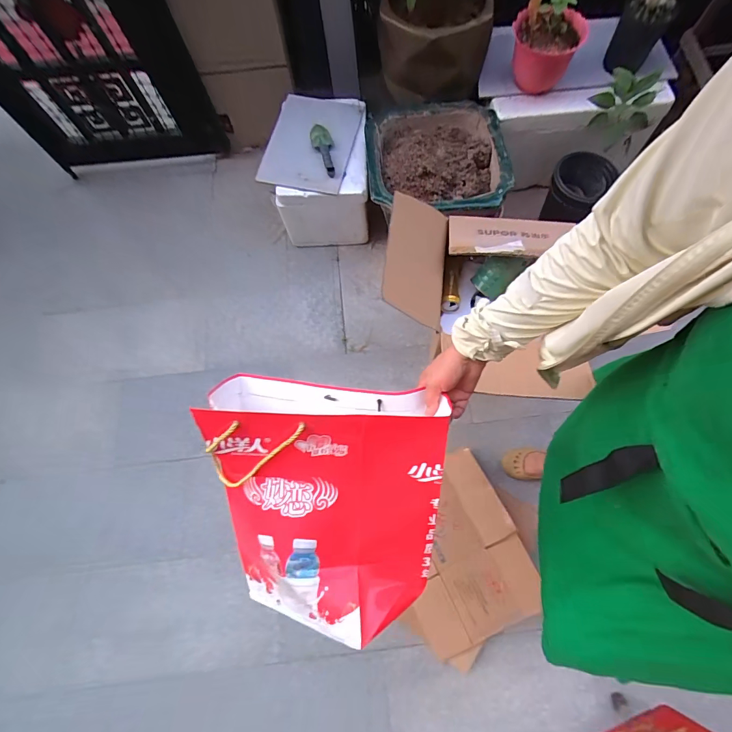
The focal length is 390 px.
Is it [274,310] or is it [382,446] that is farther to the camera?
[274,310]

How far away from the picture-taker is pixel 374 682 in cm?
107.2

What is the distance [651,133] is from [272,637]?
2128 millimetres

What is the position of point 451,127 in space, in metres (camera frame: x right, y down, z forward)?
(0.295, -0.807, 1.316)

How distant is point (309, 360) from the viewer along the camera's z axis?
1.42m

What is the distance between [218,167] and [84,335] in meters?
0.92

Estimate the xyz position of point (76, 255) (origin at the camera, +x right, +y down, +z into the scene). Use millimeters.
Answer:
(-1173, -449, 1660)

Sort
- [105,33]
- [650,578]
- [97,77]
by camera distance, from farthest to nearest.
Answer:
[97,77] → [105,33] → [650,578]

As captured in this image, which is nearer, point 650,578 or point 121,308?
point 650,578

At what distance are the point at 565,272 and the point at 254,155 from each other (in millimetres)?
1828

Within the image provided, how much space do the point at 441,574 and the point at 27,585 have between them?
4.131 ft

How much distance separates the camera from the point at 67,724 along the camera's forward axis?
3.628 feet

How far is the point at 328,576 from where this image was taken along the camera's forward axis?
21.93 inches

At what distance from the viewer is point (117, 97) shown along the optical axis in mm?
1526

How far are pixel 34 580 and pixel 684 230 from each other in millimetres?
1745

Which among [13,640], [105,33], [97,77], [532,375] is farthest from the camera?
[97,77]

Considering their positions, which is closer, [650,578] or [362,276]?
[650,578]

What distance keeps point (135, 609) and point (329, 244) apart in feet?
4.60

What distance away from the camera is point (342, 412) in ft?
1.95

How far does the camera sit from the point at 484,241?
1.03 meters

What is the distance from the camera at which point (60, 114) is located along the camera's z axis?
5.136ft

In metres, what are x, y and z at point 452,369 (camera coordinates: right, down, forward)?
(0.117, 0.006, 0.512)

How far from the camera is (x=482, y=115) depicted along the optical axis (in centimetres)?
134.8
